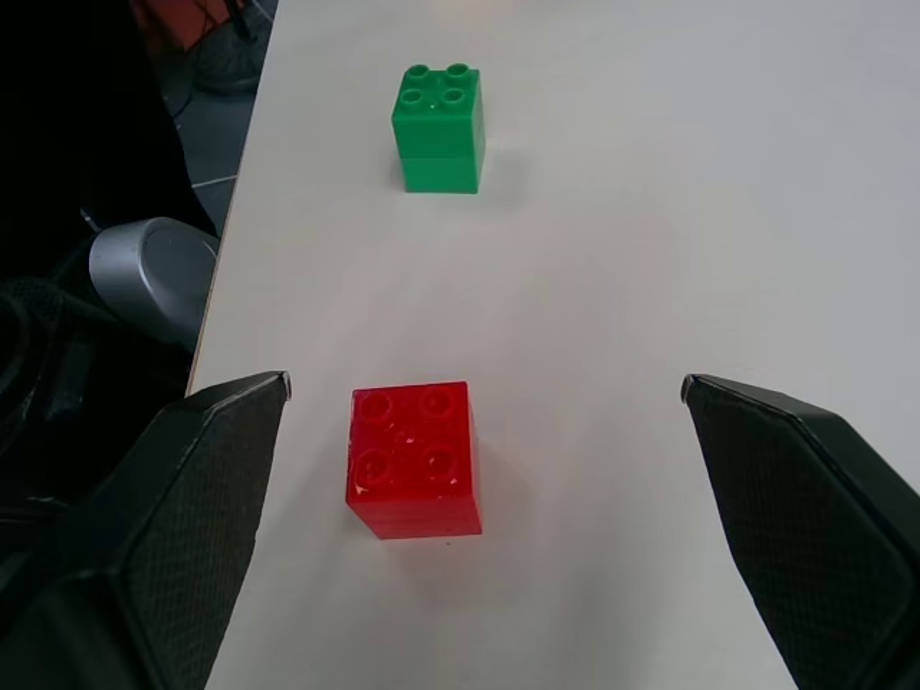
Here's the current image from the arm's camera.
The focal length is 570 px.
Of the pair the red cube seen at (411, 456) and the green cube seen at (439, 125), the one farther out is the green cube.
